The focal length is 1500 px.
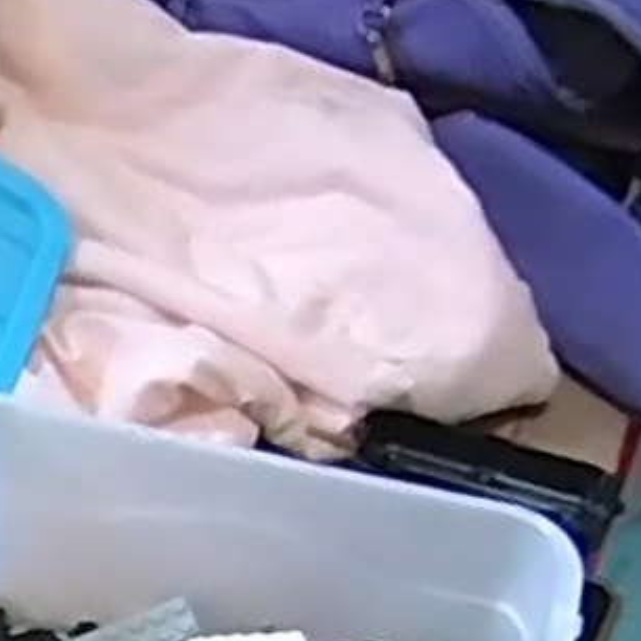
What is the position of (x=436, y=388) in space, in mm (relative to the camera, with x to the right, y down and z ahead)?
(48, 29, 626)

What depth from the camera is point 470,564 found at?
47.4cm

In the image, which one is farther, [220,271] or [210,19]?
[210,19]

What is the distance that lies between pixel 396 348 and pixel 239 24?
0.722 ft

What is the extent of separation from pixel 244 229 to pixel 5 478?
0.21 m

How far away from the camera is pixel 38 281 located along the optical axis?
63.3 centimetres

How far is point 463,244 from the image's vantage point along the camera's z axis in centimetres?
64.1

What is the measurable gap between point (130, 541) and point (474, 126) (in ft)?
0.96

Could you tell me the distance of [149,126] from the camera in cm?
71.9

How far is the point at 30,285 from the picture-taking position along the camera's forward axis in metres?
0.63

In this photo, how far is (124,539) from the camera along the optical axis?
19.87 inches

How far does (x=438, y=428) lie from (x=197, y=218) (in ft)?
0.50

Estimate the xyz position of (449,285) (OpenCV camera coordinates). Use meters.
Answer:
(0.054, -0.014, 0.634)

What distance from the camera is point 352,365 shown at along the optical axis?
621 mm

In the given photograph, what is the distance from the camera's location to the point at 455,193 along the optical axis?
2.127ft

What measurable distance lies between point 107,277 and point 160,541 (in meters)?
0.18

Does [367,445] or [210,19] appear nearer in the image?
[367,445]

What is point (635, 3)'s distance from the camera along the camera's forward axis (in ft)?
2.24

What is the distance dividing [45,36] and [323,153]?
17.5cm

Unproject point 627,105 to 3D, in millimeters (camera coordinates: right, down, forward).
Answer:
(148, -103, 744)
